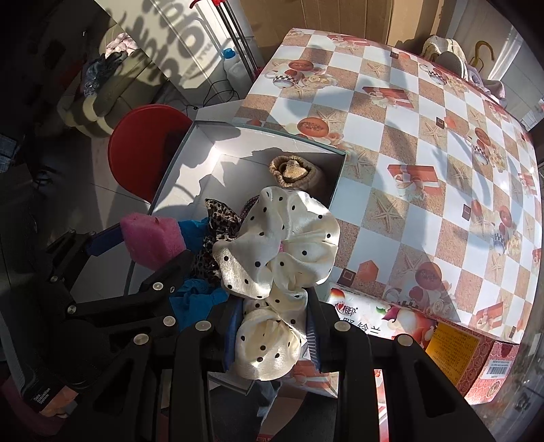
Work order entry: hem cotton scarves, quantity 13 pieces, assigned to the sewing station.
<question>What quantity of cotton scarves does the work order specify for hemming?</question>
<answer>The work order specifies 13 pieces.</answer>
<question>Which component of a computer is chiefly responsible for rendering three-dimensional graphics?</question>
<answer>The graphics processing unit (GPU)</answer>
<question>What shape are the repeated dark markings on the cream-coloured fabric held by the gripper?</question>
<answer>Round dots</answer>
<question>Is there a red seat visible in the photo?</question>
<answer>Yes, there is.</answer>
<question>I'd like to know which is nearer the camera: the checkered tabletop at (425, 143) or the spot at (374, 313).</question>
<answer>spot at (374, 313)</answer>
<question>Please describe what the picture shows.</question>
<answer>A black robotic gripper holds a cream fabric with dark dots above a white bin containing other cloth items, beside a table with a checked, seashell-and-starfish-patterned covering.</answer>
